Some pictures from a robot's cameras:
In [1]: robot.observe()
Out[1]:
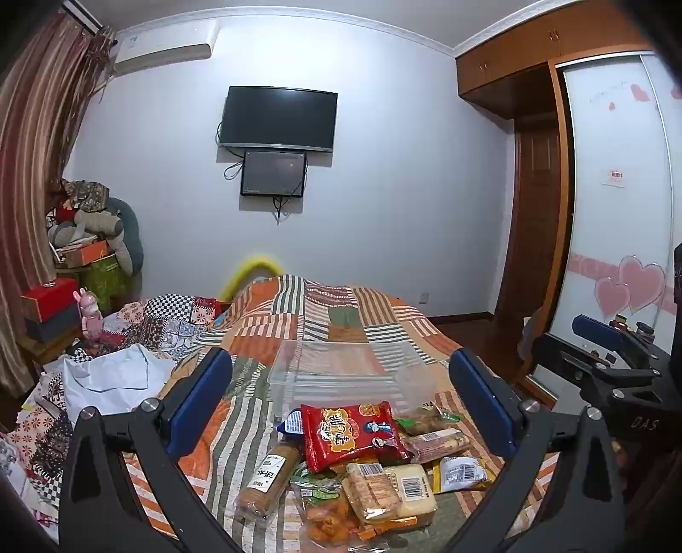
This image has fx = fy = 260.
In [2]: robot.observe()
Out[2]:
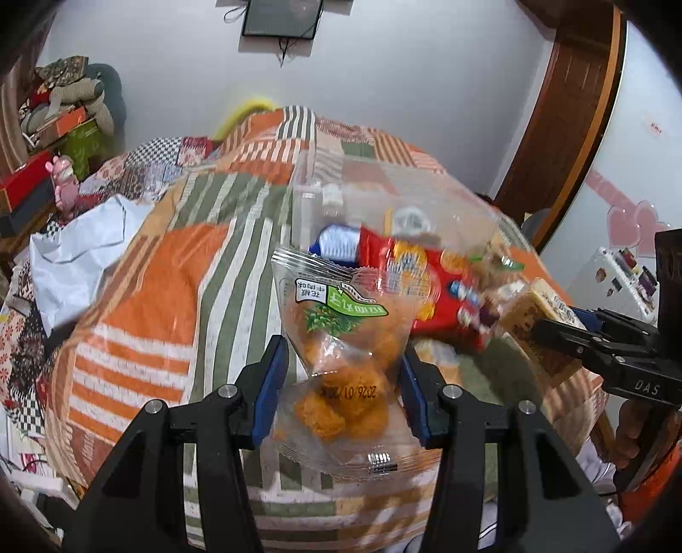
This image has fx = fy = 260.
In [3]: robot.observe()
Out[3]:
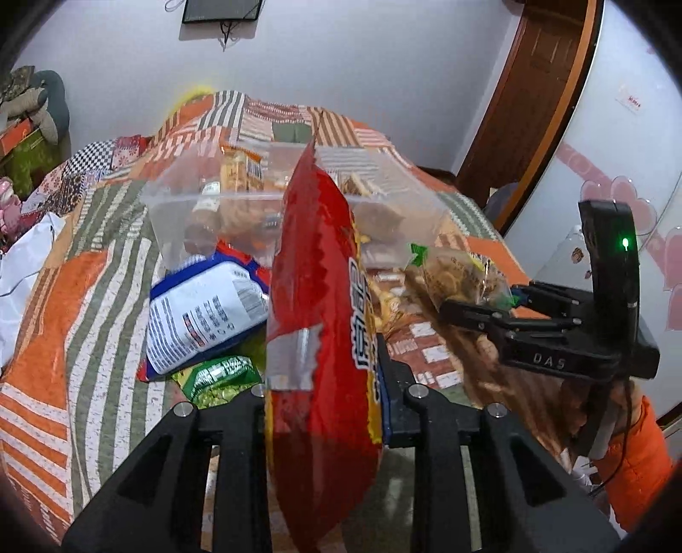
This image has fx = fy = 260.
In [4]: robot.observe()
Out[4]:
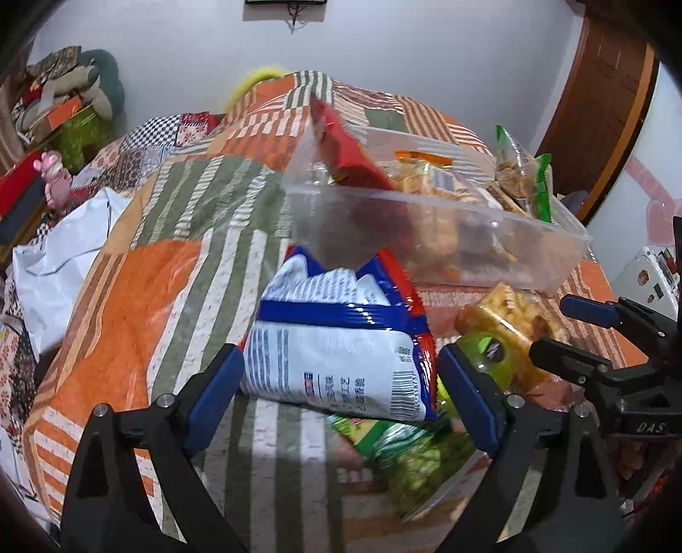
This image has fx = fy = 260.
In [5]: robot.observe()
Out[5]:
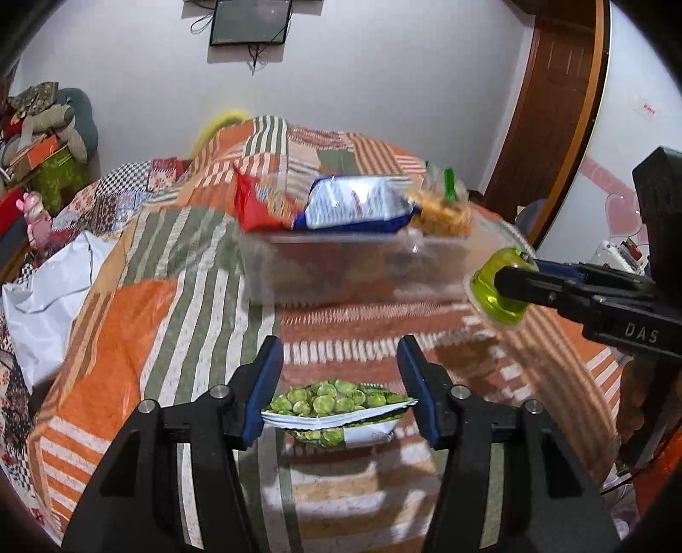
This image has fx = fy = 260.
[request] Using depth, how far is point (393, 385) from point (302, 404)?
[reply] 0.10 meters
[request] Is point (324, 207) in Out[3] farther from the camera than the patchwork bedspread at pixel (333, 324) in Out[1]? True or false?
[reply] false
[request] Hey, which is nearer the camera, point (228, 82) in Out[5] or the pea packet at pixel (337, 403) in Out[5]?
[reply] the pea packet at pixel (337, 403) in Out[5]
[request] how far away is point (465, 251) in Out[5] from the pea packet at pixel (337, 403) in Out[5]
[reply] 0.18 meters
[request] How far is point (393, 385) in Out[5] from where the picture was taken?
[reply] 0.18 meters
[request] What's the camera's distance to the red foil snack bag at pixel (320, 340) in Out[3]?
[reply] 0.07 meters
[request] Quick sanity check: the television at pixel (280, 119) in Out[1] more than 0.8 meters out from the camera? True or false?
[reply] true
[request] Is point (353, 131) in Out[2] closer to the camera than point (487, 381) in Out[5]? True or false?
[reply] false
